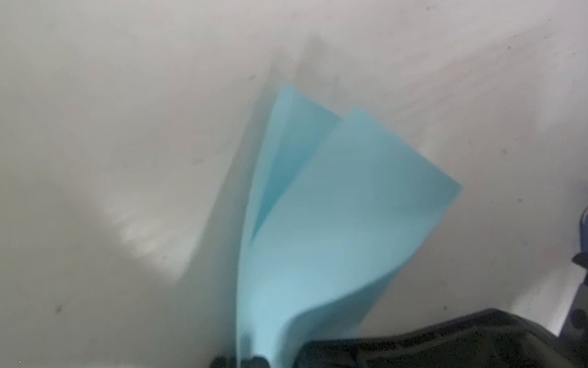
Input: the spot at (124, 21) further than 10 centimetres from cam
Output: no
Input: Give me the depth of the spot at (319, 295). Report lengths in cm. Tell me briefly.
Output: The spot at (319, 295) lies at roughly 11.7 centimetres from the camera.
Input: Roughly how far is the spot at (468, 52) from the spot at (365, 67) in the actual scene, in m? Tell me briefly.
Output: Measured point to point, the spot at (468, 52) and the spot at (365, 67) are 0.042 metres apart.
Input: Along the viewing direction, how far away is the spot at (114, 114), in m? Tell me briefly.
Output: The spot at (114, 114) appears at a camera distance of 0.065 metres.
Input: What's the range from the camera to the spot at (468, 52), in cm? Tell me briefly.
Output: From where the picture was taken, the spot at (468, 52) is about 12.3 centimetres away.
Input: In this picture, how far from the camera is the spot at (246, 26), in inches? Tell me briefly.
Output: The depth of the spot at (246, 26) is 2.9 inches.
